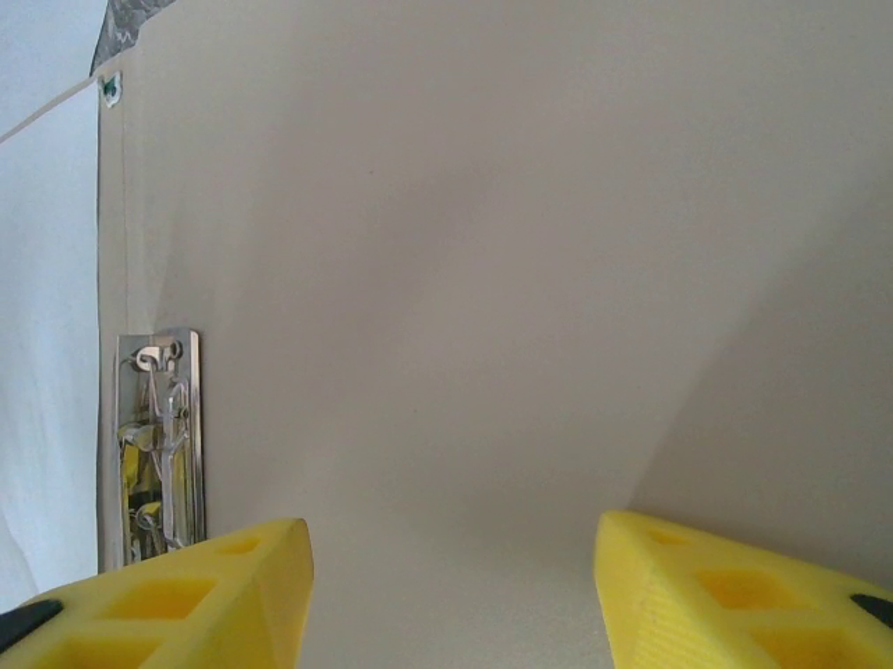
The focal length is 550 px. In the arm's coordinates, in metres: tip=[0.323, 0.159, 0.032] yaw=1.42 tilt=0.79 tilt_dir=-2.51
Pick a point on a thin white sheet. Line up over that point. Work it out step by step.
Thin white sheet: pixel (48, 160)
Where the gripper would land: (510, 517)
Offset right in the picture ≈ -0.233 m
Offset up in the picture ≈ 0.133 m
Picture right, in the arm's axes = (cos(yaw), sin(yaw)) = (cos(1.42), sin(1.42)) = (0.150, 0.989)
Picture up, in the arm's axes = (-sin(yaw), cos(yaw)) = (-0.989, 0.150)
Move = offset right * picture right + offset up * picture up = -0.233 * (0.150, 0.989) + 0.133 * (-0.989, 0.150) = (-0.166, -0.210) m
Goal = tip + move = (0.323, 0.159) + (-0.166, -0.210) = (0.157, -0.051) m
Length of the move = sqrt((-0.166)^2 + (-0.210)^2) = 0.268 m
Lined up before the move (within 0.02 m)? 0.268 >= 0.02, so no
